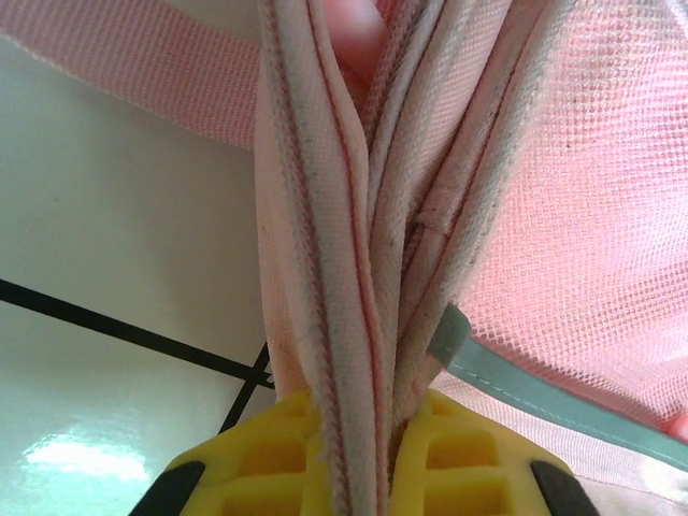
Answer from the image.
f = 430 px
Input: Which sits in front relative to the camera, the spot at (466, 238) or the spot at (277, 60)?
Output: The spot at (277, 60).
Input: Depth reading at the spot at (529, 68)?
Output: 9.8 centimetres.
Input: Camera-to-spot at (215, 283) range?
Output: 10.9 centimetres.
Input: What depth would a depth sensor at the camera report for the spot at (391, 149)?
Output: 9.1 centimetres.
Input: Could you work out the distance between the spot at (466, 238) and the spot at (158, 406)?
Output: 8.6 centimetres.
